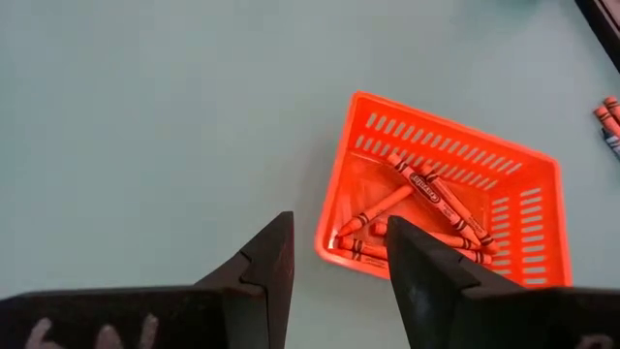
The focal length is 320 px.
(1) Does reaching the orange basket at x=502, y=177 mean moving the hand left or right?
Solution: Right.
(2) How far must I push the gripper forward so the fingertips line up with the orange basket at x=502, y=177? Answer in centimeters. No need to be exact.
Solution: 13 cm.
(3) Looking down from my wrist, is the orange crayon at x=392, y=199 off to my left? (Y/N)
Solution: N.
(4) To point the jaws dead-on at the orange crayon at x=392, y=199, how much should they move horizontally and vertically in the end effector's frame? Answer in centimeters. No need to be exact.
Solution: 5 cm to the right, 4 cm down.
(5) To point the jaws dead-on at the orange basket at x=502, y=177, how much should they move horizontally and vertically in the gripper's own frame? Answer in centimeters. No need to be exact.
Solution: 13 cm to the right, 3 cm down.
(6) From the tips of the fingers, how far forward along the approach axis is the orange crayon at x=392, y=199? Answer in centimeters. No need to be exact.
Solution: 11 cm.
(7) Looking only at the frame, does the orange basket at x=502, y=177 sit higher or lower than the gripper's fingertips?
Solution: Higher.
